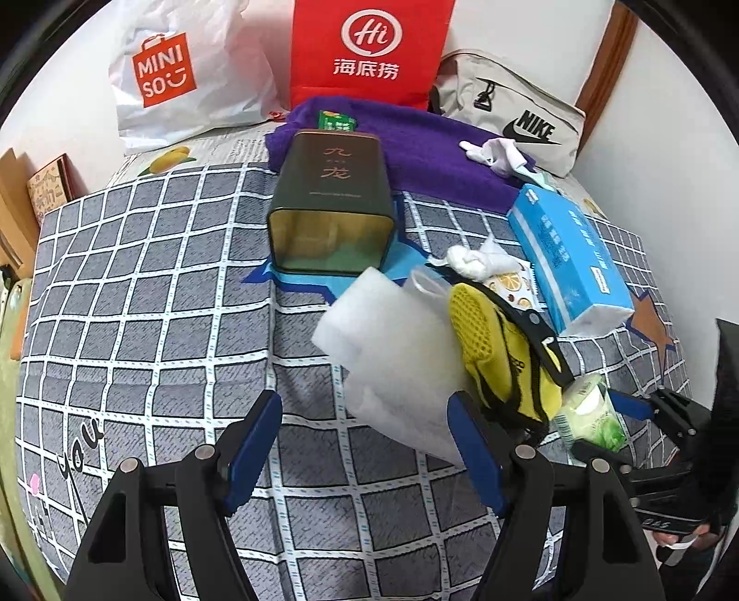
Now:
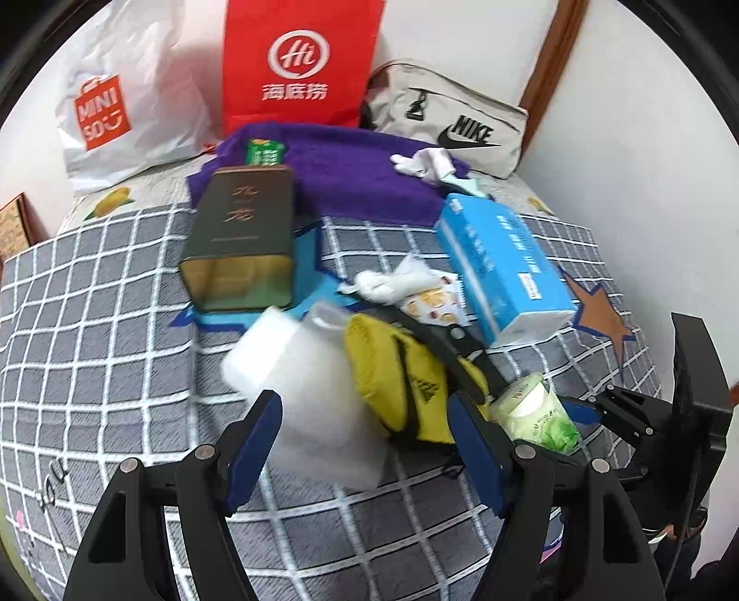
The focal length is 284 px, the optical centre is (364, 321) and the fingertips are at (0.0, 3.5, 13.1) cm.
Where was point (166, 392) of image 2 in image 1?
[239, 351]
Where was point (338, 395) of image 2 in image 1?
[436, 366]
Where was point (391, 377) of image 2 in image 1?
[500, 347]
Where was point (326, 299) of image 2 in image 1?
[420, 268]
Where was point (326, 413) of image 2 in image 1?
[423, 383]
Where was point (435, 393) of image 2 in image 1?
[522, 370]
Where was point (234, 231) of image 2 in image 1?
[332, 187]
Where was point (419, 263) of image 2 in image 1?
[498, 246]
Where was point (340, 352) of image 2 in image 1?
[441, 320]
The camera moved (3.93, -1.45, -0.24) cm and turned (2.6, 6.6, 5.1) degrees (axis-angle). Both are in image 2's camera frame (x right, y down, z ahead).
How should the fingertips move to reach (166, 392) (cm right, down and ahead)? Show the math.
Match in image 1: (239, 351)
Lens distortion: too large to triangulate
Depth: about 15.1 cm
Right of the camera: about -13.1 cm
Down from the camera: about 4.7 cm
Offset = (right, down, depth) - fingertips = (-13.1, 4.7, 15.1) - (0.0, 3.5, 13.1) = (-13.1, 1.2, 2.0) cm
Between the fingers? no
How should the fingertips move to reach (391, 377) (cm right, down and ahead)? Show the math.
Match in image 1: (500, 347)
Lens distortion: too large to triangulate
Depth: about 13.8 cm
Right of the camera = (x - centre x) * depth / focal length = (391 - 364) * 13.8 / 284 = 1.3 cm
Down from the camera = (y - centre y) * depth / focal length = (377 - 321) * 13.8 / 284 = 2.7 cm
Offset = (right, down, depth) - fingertips = (1.3, 2.7, 13.8) - (0.0, 3.5, 13.1) = (1.3, -0.8, 0.7) cm
Between the fingers? maybe
